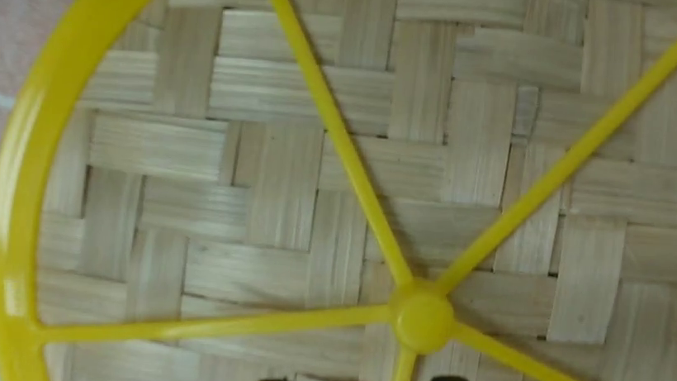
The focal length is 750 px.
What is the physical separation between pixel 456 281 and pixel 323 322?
0.033m

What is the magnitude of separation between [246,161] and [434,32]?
5.4 centimetres

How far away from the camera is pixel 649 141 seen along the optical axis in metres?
0.181

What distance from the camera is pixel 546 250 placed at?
0.177m

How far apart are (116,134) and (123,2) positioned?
33mm

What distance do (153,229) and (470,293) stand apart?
0.079 m

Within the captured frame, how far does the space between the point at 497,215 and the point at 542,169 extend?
0.015 metres

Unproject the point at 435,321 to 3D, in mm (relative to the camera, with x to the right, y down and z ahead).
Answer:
(22, 29, 166)

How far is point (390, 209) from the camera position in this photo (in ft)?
0.576

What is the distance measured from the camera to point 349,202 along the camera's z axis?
176mm

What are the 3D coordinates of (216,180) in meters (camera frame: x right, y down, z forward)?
(-0.030, -0.002, 0.182)

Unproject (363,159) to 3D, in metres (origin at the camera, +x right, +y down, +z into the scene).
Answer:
(0.006, -0.007, 0.177)

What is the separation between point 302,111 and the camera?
17.9 centimetres

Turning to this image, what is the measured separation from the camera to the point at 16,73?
8.20 inches

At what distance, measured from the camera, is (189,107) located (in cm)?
18.4

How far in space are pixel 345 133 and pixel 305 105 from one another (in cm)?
1.2

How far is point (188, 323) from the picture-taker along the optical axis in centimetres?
18.3

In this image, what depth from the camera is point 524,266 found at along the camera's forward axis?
6.96 inches
